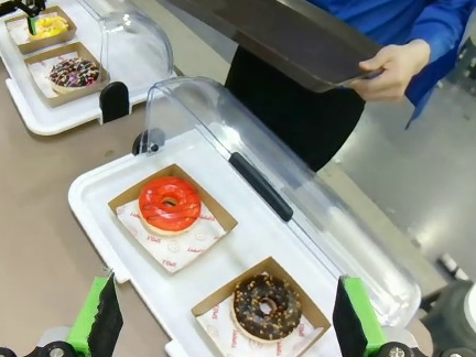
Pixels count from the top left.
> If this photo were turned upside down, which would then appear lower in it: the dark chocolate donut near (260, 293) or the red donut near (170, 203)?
The red donut
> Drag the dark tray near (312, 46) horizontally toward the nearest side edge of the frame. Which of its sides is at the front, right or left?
Right
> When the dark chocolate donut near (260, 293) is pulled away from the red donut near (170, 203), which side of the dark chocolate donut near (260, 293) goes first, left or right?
Right
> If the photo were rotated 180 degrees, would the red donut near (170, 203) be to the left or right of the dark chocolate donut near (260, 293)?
Right
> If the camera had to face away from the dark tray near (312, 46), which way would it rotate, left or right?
Left
